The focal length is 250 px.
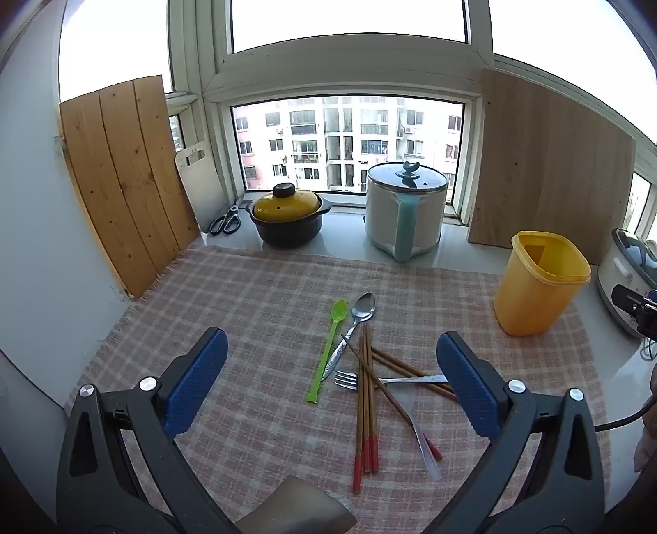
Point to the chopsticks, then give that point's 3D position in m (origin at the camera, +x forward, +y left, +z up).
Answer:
(366, 394), at (0.281, -0.046, -0.168)

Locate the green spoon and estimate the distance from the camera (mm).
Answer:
(327, 352), 336 mm

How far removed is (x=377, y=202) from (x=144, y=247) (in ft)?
1.649

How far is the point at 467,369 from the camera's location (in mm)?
75

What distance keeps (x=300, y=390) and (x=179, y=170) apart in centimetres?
54.8

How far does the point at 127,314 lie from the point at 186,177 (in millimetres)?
355

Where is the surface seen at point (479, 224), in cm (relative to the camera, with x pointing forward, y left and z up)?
(51.0, -34.6, 8.1)

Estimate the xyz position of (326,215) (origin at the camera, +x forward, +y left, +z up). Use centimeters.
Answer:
(66.0, 0.8, 11.4)

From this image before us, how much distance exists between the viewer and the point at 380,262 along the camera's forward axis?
0.497 m

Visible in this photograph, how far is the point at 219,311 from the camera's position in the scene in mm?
410

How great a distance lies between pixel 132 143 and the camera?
1.180ft

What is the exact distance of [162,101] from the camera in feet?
1.302

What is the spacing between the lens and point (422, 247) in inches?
19.22

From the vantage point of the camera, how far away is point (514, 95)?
34.3 centimetres

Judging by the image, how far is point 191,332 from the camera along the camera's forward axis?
14.62 inches

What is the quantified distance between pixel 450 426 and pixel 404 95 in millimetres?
646

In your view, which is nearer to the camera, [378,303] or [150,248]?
[378,303]

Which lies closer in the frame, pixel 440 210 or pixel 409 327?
pixel 409 327

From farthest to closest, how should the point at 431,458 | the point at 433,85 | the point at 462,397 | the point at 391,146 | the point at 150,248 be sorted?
the point at 391,146 → the point at 150,248 → the point at 433,85 → the point at 431,458 → the point at 462,397
